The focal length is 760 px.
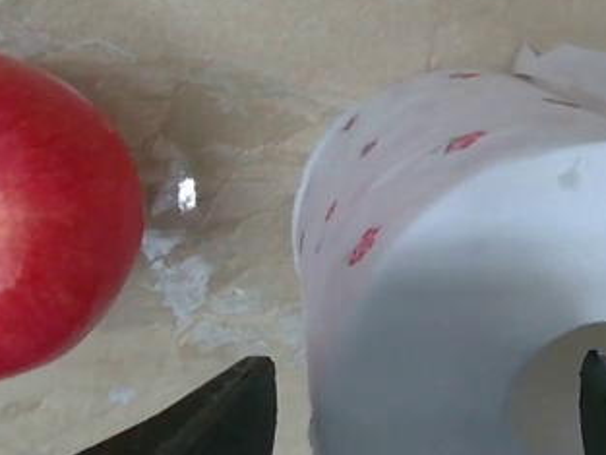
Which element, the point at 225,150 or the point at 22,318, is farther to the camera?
the point at 225,150

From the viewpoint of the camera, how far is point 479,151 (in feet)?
0.44

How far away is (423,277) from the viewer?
13.0cm

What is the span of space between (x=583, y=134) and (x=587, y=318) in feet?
0.11

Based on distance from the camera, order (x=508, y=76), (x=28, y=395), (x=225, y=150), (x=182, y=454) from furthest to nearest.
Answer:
(x=28, y=395)
(x=225, y=150)
(x=508, y=76)
(x=182, y=454)

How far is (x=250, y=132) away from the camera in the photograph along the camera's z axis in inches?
9.30

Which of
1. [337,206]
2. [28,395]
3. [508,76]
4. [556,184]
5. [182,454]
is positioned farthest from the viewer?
[28,395]

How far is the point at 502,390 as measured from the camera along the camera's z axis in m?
0.14

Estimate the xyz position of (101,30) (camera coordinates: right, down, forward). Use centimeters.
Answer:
(-5.5, -5.4, 22.7)

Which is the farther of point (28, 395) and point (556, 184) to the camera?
point (28, 395)

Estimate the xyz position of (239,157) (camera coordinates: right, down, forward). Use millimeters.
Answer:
(-18, -21, 238)

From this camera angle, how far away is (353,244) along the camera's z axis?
0.14m

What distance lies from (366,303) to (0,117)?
0.09 m

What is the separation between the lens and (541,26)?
22.9 cm

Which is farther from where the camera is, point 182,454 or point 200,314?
point 200,314

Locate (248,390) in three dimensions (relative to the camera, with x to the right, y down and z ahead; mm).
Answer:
(-9, 27, 130)

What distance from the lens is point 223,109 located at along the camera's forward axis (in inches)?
9.22

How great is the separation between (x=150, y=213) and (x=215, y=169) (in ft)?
0.08

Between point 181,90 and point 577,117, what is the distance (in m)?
0.13

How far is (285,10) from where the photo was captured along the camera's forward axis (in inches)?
8.92

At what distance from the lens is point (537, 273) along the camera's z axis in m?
0.13

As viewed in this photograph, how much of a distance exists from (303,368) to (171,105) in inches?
3.73
